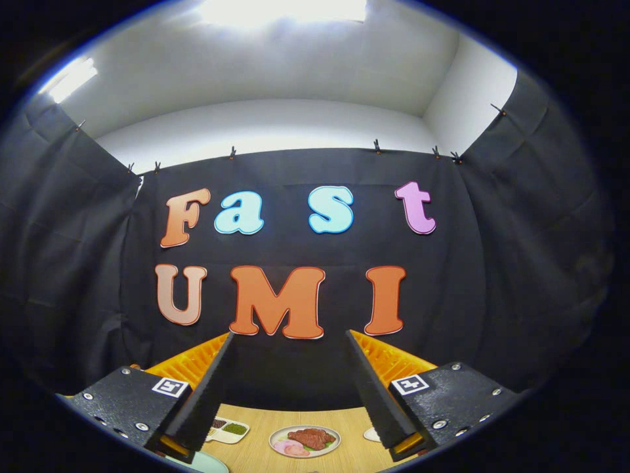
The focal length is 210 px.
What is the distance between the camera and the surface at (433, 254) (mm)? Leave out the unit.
887
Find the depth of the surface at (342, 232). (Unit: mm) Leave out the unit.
911
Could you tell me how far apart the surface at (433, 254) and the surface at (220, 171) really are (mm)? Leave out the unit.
1194
